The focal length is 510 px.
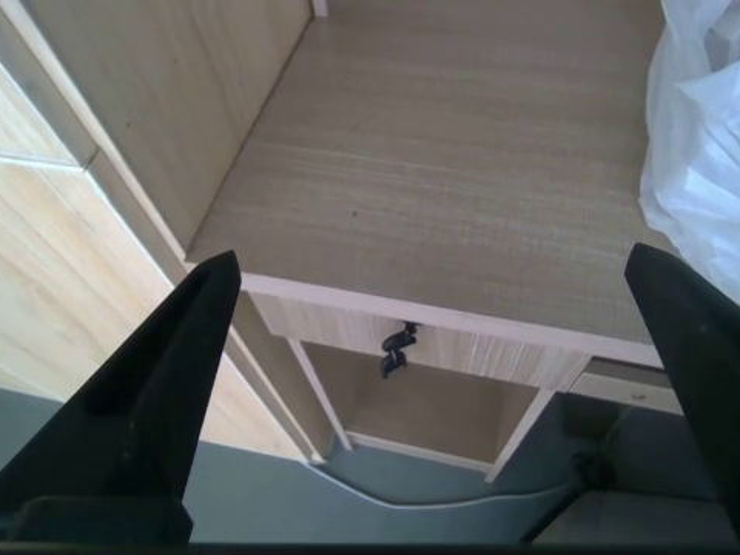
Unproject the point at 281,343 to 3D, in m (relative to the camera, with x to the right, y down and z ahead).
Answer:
(-0.103, 0.076, 0.587)

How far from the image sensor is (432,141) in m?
0.431

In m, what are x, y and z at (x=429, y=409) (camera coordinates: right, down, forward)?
(0.104, 0.233, 0.891)

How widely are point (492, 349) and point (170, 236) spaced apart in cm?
26.4

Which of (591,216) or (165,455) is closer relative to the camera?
(165,455)

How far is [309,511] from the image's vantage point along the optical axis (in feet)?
3.043

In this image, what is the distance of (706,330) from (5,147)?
337 millimetres

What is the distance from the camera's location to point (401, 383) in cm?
92.0

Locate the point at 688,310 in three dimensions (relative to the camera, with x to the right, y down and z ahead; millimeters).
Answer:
(65, 7, 102)

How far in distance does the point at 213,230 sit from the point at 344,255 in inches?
4.16

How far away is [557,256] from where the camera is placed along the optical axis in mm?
362

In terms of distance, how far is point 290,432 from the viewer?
2.448ft

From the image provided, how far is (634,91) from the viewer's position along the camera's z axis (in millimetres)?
456

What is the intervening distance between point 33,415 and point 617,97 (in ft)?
3.889

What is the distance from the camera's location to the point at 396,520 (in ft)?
2.981

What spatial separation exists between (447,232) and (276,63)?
0.785 feet

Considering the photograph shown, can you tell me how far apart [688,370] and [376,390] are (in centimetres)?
83.4

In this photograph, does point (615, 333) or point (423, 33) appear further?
point (423, 33)

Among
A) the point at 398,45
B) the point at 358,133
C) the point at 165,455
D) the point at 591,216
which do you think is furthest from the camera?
the point at 398,45

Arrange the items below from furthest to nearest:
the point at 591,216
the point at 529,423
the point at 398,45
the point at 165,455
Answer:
the point at 529,423 > the point at 398,45 > the point at 591,216 > the point at 165,455

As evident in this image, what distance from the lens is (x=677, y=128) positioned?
1.069 feet

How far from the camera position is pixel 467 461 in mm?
860

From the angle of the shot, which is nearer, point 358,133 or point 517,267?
point 517,267
